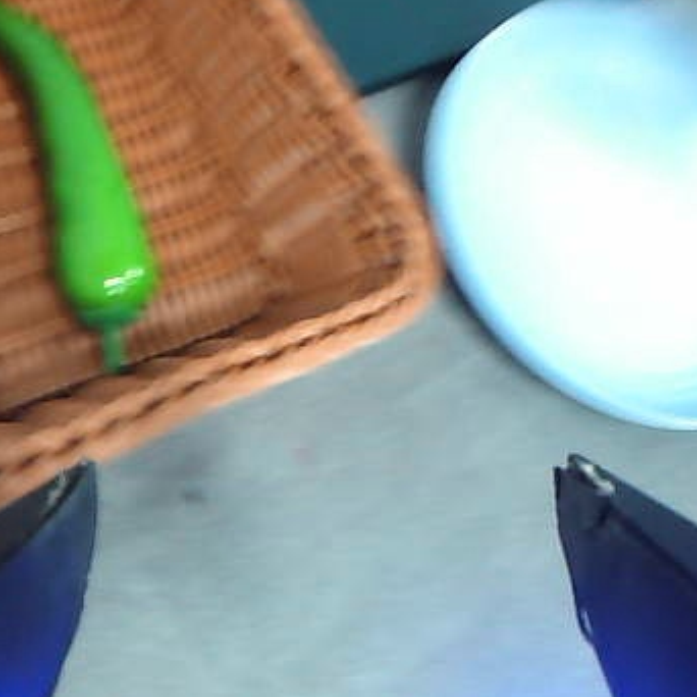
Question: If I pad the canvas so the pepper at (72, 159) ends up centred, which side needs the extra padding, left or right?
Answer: left

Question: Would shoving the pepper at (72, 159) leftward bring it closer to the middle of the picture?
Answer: no

